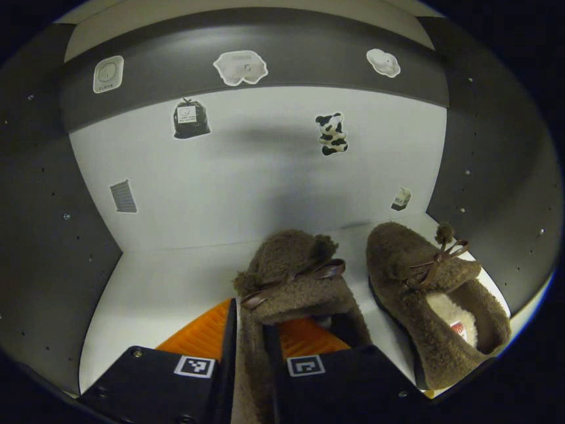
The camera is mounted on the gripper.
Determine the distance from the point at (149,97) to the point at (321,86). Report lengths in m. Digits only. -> 0.164
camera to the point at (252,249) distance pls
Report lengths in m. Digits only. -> 0.242
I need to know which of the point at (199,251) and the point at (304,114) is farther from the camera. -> point at (199,251)
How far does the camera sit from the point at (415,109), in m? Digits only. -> 0.193
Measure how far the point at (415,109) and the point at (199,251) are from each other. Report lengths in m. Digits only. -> 0.339
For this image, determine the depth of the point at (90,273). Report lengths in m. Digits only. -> 0.148
